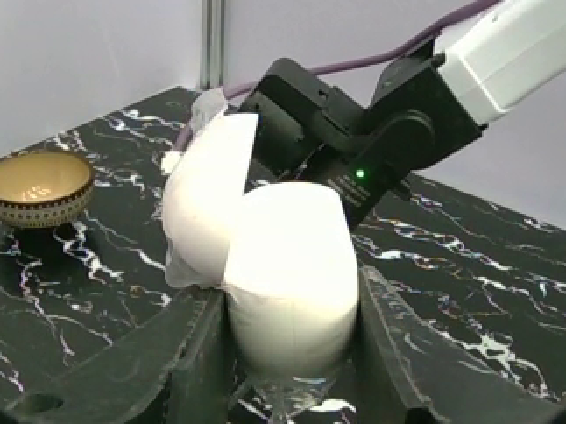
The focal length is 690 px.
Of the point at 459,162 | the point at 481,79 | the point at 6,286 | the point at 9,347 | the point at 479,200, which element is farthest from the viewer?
the point at 459,162

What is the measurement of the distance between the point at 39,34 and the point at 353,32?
40.7 centimetres

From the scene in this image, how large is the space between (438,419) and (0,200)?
2.168 feet

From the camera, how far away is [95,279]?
0.67 m

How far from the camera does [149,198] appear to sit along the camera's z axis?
0.79 metres

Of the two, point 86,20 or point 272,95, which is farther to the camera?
point 86,20

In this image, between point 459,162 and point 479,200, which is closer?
point 479,200

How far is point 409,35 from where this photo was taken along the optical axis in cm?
88.6

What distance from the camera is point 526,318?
657 millimetres

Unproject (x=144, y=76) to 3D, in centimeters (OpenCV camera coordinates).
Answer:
(-20.3, -20.0, 100.2)

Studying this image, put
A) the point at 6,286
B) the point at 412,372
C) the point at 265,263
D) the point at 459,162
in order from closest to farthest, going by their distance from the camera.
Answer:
the point at 412,372 < the point at 265,263 < the point at 6,286 < the point at 459,162

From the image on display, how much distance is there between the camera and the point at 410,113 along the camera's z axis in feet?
1.37

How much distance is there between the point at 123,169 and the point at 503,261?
460 mm

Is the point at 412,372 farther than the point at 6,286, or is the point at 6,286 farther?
the point at 6,286

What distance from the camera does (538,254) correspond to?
0.75 meters

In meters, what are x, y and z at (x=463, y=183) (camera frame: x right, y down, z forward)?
(0.231, -0.037, 0.867)

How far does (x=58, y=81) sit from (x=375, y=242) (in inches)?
17.95

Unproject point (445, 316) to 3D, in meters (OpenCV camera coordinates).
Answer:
(0.156, 0.099, 0.652)

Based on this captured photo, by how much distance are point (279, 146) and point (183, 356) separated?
0.37 meters

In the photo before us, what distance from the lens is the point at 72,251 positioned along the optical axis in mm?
698

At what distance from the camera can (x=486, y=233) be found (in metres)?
0.78

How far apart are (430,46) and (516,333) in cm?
32.0

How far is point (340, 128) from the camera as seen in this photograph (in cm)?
44.9
